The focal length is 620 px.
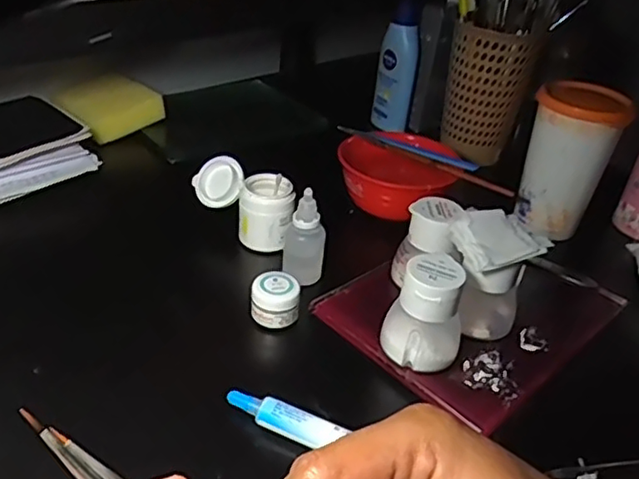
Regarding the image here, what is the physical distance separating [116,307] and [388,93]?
378mm

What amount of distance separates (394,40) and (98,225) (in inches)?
14.36

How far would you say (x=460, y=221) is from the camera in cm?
40.6

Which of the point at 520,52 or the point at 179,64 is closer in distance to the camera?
the point at 520,52

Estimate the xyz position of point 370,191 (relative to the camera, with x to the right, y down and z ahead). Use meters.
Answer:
(0.044, -0.041, 0.527)

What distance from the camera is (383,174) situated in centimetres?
59.3

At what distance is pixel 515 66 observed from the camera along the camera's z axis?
59.9cm

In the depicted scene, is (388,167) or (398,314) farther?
(388,167)

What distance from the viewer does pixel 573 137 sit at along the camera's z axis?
49.8cm

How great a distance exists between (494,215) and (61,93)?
0.485 metres

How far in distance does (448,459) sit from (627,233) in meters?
0.448

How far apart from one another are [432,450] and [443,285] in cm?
16.6

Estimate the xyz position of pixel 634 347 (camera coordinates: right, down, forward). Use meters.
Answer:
(0.248, 0.085, 0.487)

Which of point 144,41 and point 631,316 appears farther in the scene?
point 144,41

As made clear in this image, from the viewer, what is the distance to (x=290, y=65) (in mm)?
849

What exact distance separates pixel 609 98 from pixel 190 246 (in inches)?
15.11

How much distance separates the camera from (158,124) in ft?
2.131

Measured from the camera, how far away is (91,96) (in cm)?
66.2

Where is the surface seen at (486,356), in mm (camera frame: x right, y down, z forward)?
(109, 77, 404)

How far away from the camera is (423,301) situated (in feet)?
1.205

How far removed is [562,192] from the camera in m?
0.527

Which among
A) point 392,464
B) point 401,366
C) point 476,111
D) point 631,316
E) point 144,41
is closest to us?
point 392,464

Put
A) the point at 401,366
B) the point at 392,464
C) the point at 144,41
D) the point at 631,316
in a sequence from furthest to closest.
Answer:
the point at 144,41, the point at 631,316, the point at 401,366, the point at 392,464
